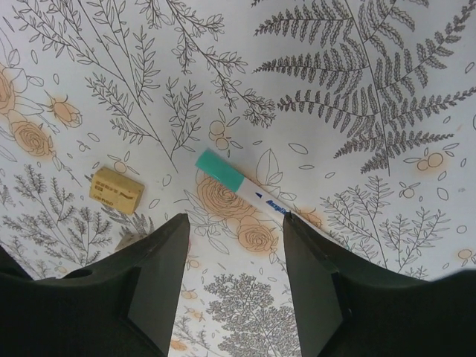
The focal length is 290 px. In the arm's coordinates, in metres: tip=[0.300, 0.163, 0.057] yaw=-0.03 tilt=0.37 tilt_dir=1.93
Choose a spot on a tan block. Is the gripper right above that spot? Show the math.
Tan block: pixel (114, 190)
Where the gripper would land: (246, 176)
Gap right in the picture ≈ -0.088 m
Gap up in the picture ≈ -0.012 m
Picture right, in the arm's axes = (cos(yaw), sin(yaw)) = (cos(-0.03), sin(-0.03)) = (1.000, -0.030)
Picture up, in the arm's axes = (-sin(yaw), cos(yaw)) = (0.030, 1.000)
Move = gap right · picture right + gap up · picture up = -0.088 · (1.000, -0.030) + (-0.012) · (0.030, 1.000) = (-0.088, -0.009) m
Target = tip + move = (0.300, 0.163) + (-0.088, -0.009) = (0.212, 0.154) m
Distance to move = √((-0.088)² + (-0.009)²) = 0.088 m
Lined up (within 0.02 m)? 0.088 ≥ 0.02, so no
